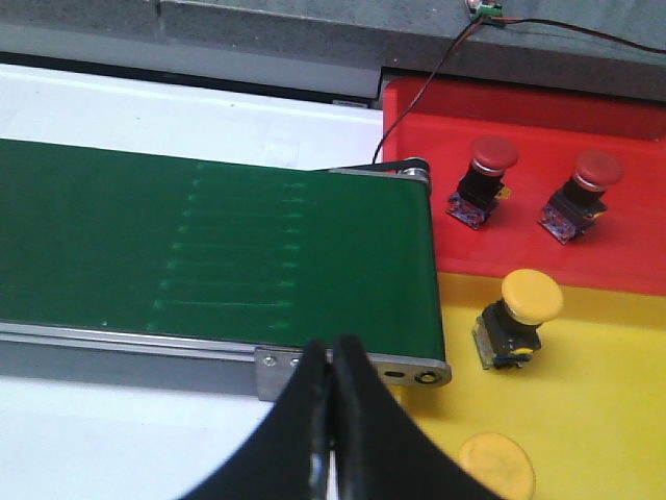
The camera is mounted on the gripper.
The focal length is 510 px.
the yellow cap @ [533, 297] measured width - 4 centimetres
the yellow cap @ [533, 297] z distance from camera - 32 centimetres
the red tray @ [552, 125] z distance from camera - 55 centimetres
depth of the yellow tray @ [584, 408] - 35 centimetres
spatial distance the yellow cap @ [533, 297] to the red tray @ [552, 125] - 31 centimetres
